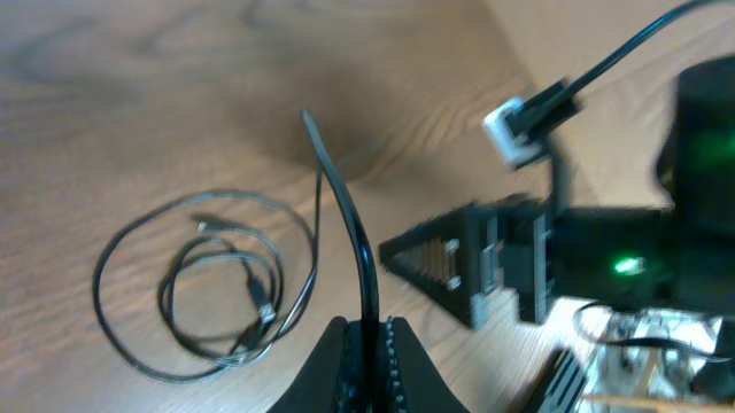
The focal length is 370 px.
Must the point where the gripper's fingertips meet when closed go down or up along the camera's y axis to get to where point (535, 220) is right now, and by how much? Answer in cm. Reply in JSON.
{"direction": "up", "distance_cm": 2.7}

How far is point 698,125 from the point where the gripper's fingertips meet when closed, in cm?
15.5

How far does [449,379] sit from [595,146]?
1.909ft

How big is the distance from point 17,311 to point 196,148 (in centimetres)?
20.2

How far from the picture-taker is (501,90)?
73.4 centimetres

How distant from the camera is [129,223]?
0.346m

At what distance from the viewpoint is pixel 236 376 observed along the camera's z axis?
35.5cm

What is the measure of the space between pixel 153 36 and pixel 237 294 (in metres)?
0.298

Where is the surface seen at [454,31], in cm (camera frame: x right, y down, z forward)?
(16.0, -33.5, 70.7)

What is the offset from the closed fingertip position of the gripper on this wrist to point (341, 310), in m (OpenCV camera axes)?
(-0.032, 0.086, 0.335)

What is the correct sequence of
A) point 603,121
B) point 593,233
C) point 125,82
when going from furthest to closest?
point 603,121, point 125,82, point 593,233

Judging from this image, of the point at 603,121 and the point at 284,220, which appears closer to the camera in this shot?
the point at 284,220

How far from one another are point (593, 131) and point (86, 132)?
0.839 metres

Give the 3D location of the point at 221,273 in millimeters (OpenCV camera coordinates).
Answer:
(-150, 67, 375)

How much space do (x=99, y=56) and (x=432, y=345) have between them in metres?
0.497

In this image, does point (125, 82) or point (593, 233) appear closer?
point (593, 233)

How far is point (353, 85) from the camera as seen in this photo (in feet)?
1.764

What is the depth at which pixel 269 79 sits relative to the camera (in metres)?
0.468

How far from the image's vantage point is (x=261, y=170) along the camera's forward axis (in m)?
0.429

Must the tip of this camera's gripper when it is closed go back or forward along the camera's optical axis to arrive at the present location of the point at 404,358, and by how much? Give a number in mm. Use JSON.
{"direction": "back", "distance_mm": 25}

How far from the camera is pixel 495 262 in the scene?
0.202 m

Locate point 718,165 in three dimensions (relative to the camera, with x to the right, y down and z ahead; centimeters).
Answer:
(13.7, -1.6, 14.6)

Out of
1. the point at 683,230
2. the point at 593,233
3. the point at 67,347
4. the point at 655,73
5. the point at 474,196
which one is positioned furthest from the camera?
the point at 655,73

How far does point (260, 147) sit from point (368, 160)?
148 millimetres

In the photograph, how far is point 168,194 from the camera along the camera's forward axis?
1.216 ft

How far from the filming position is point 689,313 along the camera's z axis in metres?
0.182

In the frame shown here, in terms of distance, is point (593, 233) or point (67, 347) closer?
point (593, 233)
